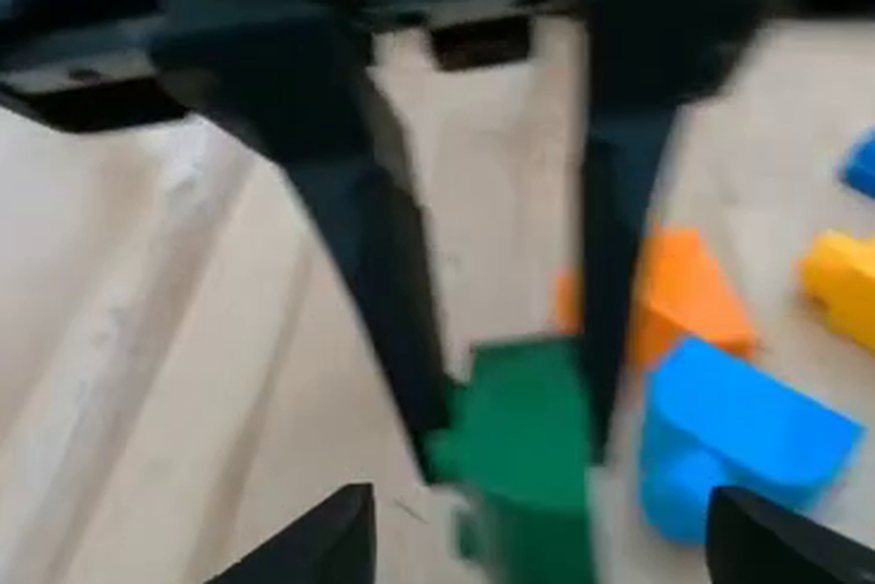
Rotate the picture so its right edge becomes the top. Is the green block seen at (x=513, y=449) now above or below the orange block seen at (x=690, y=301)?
below
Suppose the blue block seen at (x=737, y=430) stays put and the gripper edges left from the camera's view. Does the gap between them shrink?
no
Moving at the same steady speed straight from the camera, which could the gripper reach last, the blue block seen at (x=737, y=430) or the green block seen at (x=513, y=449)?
the blue block
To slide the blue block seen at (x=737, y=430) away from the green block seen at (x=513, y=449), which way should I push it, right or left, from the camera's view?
right
